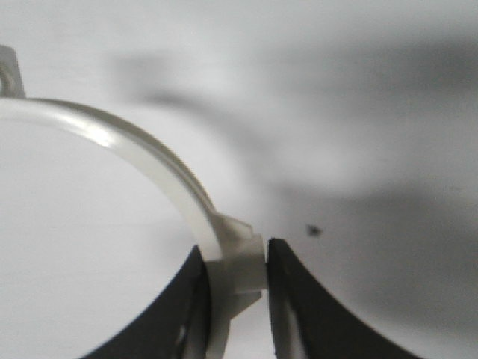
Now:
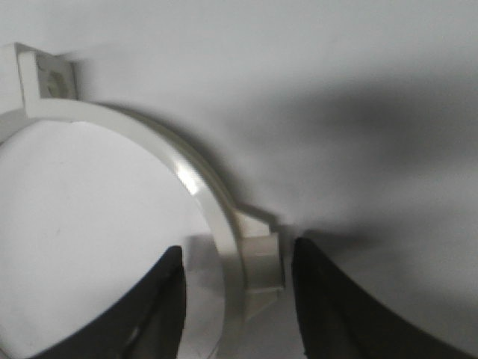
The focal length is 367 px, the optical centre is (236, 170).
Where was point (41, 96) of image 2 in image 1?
out of view
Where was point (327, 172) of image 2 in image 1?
out of view
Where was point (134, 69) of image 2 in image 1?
out of view
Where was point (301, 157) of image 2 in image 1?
out of view
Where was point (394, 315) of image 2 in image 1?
on the gripper
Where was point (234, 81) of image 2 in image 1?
out of view
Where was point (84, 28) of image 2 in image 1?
out of view
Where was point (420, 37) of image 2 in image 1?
out of view
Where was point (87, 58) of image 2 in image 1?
out of view
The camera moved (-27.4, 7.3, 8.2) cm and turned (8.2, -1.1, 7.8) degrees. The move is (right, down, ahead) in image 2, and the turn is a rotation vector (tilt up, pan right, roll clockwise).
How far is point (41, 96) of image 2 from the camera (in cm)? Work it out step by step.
Same point in image 1: out of view, so can't triangulate
Depth ≈ 10.9 cm
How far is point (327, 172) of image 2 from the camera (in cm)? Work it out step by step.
Same point in image 1: out of view, so can't triangulate
Depth ≈ 11.8 cm
